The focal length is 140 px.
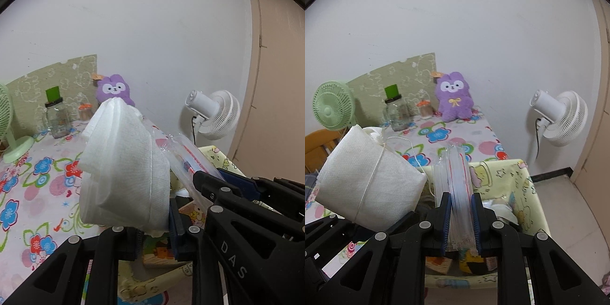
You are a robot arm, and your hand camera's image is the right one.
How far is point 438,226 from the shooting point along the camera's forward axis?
0.076m

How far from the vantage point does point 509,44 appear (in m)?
0.490

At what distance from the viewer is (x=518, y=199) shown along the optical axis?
0.177 m

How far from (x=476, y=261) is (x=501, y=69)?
27.31 inches

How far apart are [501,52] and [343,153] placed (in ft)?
2.257

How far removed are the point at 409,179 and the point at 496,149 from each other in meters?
0.292

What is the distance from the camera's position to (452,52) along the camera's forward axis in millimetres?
513

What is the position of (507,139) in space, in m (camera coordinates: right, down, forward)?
(0.286, -0.080, 0.794)

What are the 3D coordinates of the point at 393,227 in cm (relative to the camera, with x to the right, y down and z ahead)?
(-5.0, 5.7, 9.2)

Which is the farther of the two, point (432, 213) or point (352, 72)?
point (352, 72)

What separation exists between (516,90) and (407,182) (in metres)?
0.699

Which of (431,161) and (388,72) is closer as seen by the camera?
(431,161)

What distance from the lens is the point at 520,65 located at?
55.2cm

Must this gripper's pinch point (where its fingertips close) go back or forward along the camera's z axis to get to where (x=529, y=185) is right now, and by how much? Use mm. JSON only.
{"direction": "forward", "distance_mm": 27}

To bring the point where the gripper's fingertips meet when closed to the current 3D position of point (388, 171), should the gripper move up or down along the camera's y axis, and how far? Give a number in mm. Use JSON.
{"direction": "up", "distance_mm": 30}

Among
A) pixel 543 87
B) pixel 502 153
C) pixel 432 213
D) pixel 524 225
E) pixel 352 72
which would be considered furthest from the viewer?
pixel 543 87

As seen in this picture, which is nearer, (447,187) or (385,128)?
(447,187)

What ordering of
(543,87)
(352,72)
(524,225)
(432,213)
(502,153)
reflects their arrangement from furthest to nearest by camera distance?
(543,87) → (352,72) → (502,153) → (524,225) → (432,213)

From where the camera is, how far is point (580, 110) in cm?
40.2

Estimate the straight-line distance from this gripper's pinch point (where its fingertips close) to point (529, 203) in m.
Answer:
0.082

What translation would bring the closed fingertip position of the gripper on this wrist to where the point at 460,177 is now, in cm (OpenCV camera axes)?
(-0.2, -2.1, 0.8)

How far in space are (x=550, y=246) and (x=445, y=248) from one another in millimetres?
58

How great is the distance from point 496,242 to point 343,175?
0.106m

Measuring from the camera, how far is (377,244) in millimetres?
56

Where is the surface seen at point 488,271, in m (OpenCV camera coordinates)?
(0.035, 0.135, 0.119)

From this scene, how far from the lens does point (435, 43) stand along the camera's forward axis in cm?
47.9

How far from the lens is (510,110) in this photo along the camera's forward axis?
0.690 metres
